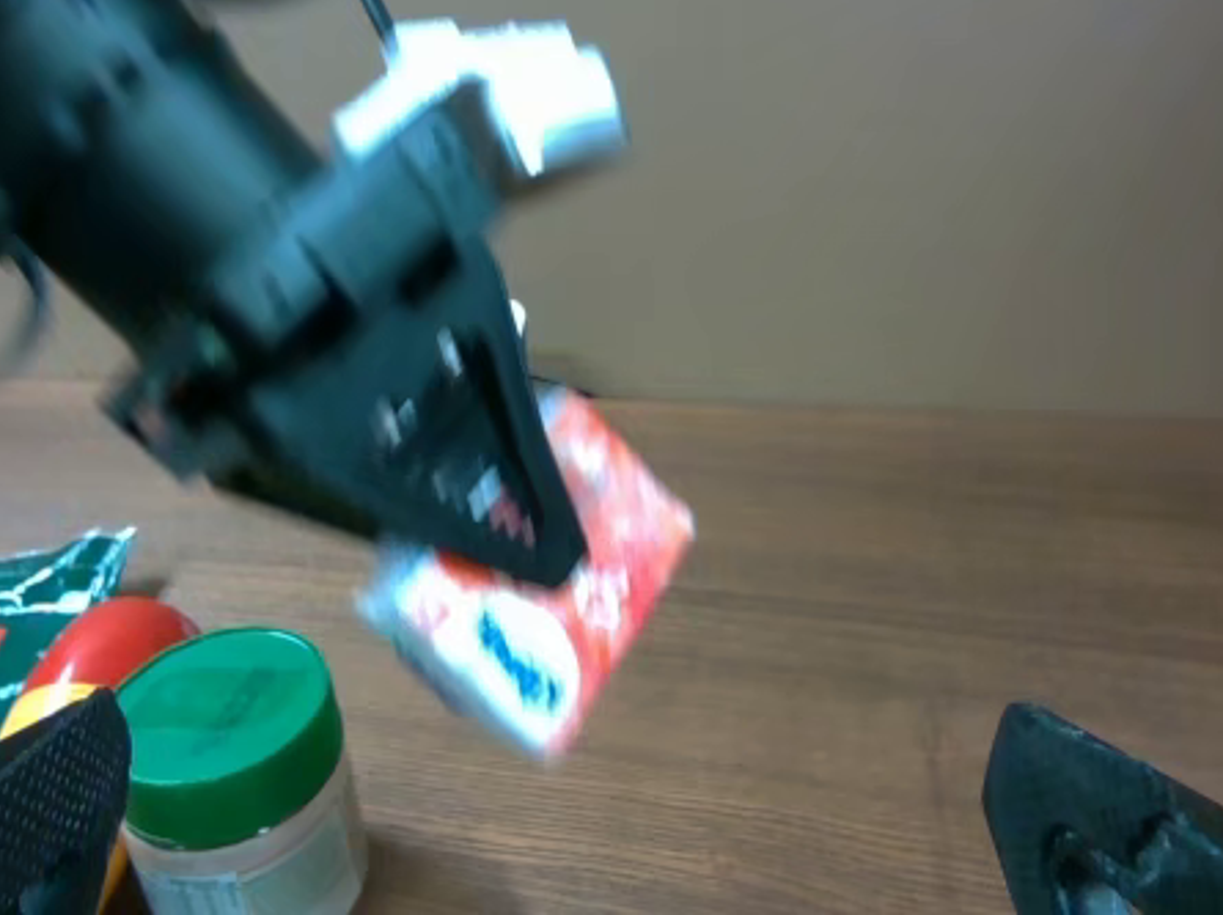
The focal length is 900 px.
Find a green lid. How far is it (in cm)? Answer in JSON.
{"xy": [226, 704], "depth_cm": 23.2}
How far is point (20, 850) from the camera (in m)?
0.077
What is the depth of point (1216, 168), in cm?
51.2
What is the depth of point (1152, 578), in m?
0.422
